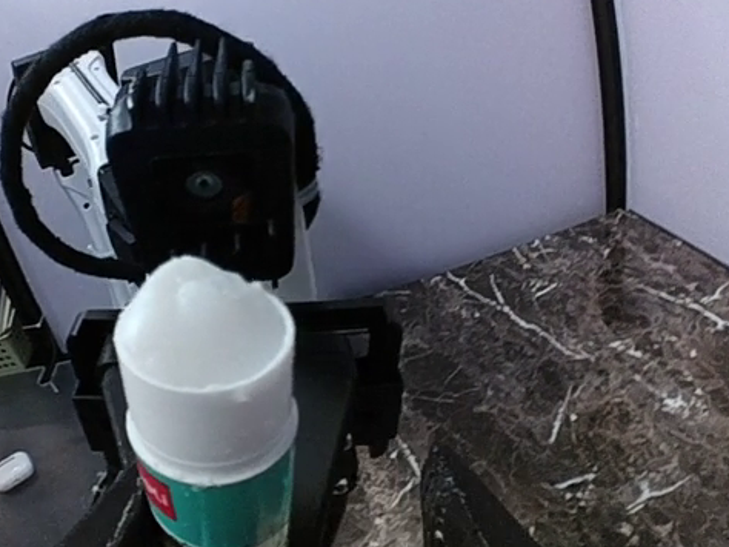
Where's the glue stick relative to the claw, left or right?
Left
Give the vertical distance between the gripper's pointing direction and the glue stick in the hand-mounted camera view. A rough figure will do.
Up 5 centimetres
